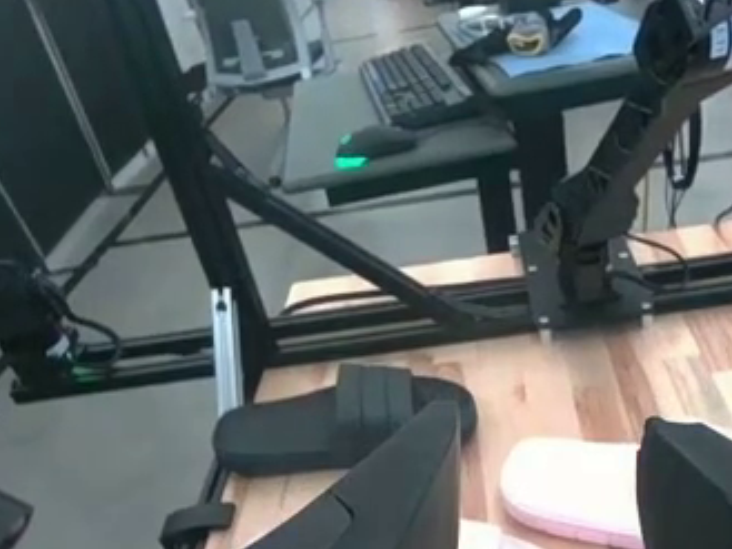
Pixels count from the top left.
Which one is less deep in the scene, pixel (710, 150) or pixel (555, 178)?
pixel (555, 178)
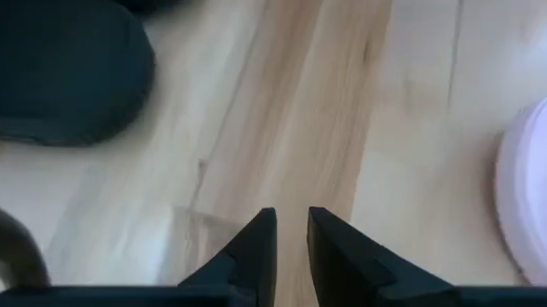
Which one is less deep in the scene, pixel (87, 116) or pixel (487, 133)?
pixel (87, 116)
